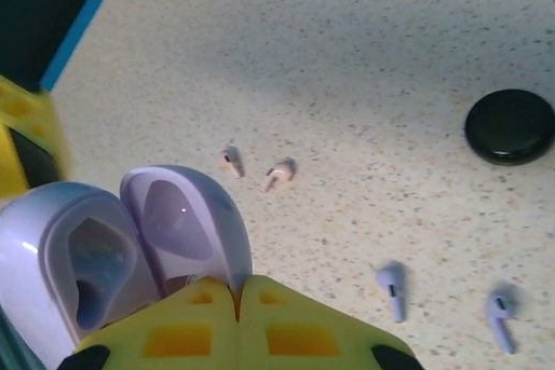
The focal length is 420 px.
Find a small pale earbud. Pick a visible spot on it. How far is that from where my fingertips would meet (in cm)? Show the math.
Where the fingertips would meet: pixel (238, 299), depth ≈ 9.3 cm
Small pale earbud: pixel (501, 310), depth ≈ 22.5 cm
Ahead = object depth − fingertip depth = 22.5 − 9.3 = 13.2 cm
Right of the fingertips ≈ 14.3 cm
Down from the fingertips ≈ 5.6 cm
Total distance = √(ahead² + right² + down²) = √(13.2² + 14.3² + 5.6²) = 20.3 cm
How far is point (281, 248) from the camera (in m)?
0.333
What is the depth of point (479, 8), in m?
0.310
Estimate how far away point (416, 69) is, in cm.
32.2
